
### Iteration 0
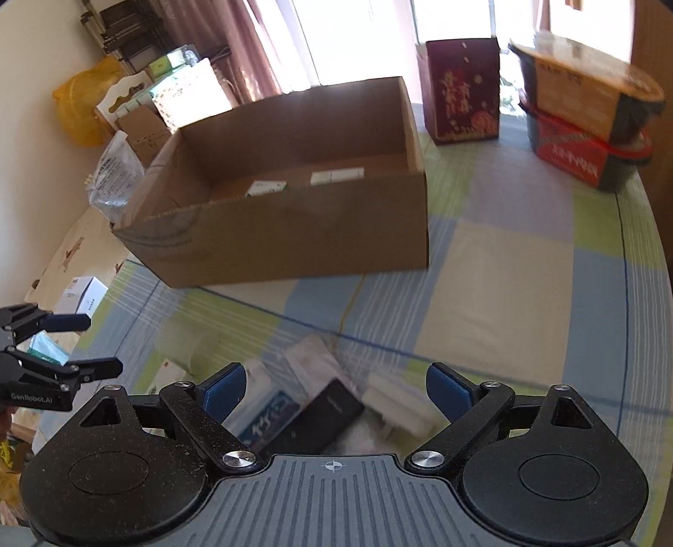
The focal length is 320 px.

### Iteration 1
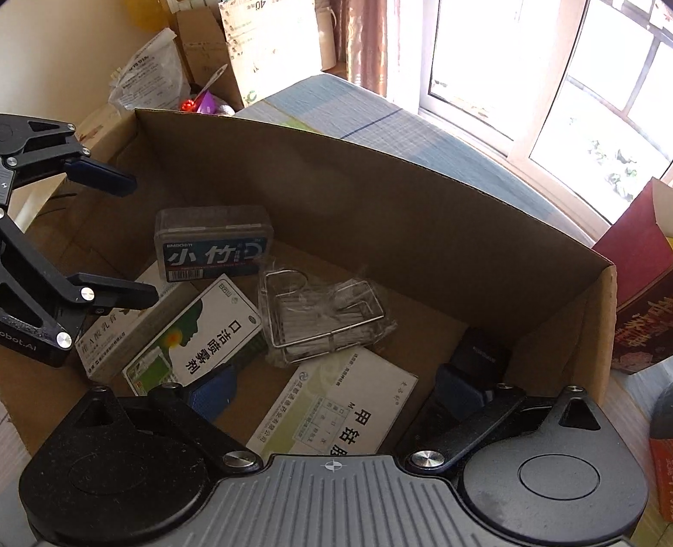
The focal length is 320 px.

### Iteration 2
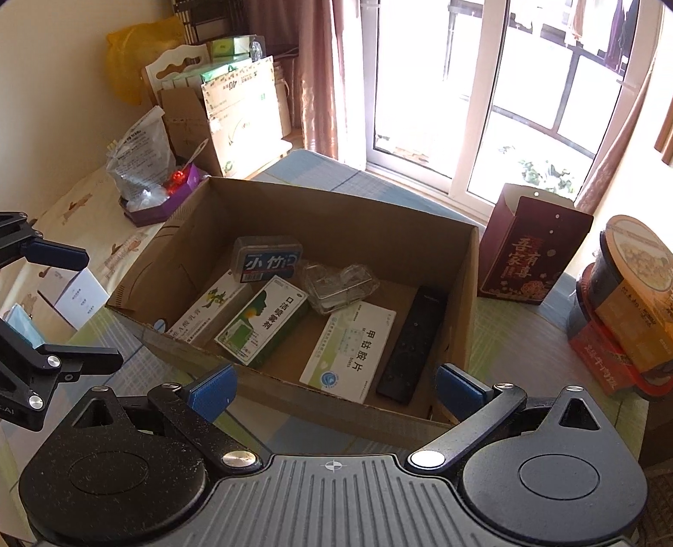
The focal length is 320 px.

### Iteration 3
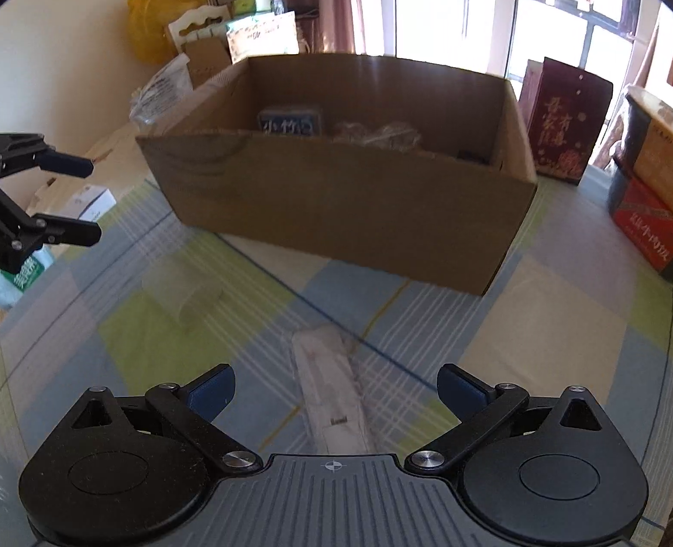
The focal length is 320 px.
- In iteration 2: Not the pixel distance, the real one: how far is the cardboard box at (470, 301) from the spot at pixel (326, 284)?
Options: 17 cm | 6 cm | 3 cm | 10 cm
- 17 cm
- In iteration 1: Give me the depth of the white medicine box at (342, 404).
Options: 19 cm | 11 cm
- 19 cm
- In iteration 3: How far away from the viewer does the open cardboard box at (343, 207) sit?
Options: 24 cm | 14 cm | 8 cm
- 24 cm
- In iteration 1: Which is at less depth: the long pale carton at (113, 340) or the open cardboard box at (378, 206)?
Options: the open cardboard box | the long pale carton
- the open cardboard box
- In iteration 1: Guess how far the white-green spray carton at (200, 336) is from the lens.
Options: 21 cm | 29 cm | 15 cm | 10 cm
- 21 cm
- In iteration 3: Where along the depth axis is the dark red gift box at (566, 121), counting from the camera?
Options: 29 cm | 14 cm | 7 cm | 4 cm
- 29 cm
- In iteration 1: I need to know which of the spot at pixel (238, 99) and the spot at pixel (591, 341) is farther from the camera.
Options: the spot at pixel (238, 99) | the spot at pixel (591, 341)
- the spot at pixel (238, 99)
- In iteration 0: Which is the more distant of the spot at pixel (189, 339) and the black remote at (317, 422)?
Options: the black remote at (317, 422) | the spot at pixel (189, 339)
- the spot at pixel (189, 339)
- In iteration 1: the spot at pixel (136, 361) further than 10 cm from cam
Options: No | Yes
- Yes
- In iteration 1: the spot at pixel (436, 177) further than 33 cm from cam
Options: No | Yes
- No
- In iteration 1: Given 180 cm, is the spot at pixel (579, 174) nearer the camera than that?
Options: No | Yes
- Yes
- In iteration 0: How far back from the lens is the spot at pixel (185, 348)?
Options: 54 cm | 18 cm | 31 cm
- 31 cm
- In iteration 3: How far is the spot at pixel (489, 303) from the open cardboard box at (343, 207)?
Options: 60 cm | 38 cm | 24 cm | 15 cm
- 15 cm
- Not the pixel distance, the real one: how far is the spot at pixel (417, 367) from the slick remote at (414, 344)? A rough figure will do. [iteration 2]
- 3 cm
